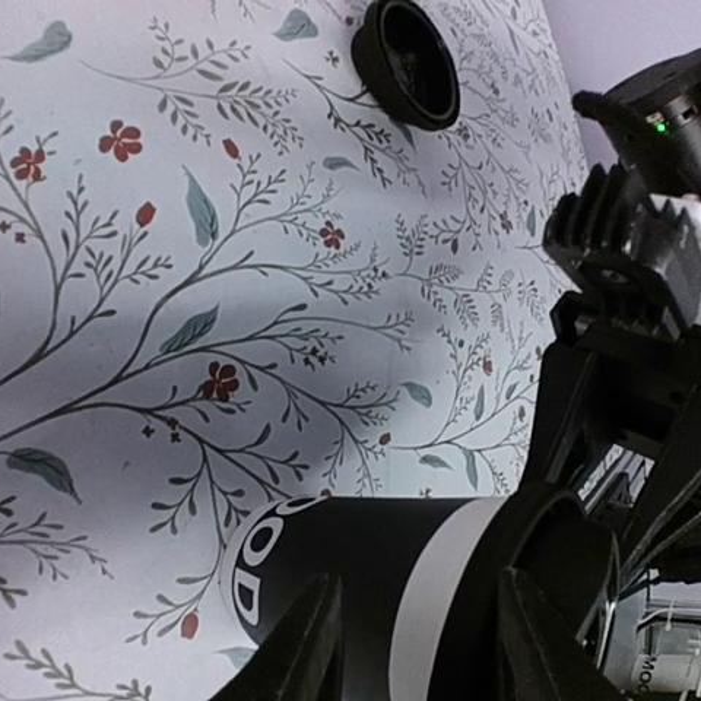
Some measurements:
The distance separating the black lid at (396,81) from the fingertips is 9 inches.
